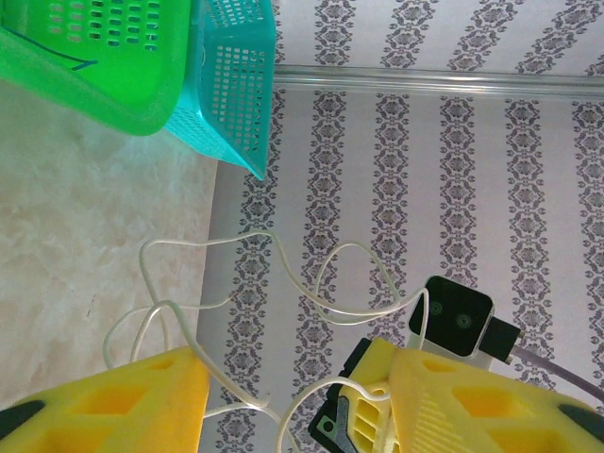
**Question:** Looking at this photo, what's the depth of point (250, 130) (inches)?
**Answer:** 23.6 inches.

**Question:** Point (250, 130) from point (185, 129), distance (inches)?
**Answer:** 7.9 inches.

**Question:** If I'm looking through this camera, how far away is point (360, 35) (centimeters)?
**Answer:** 69.1 centimeters.

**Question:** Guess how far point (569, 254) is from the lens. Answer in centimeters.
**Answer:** 70.3 centimeters.

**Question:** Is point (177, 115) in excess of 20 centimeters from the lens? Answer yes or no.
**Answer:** Yes.

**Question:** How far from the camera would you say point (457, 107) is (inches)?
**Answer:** 30.7 inches.

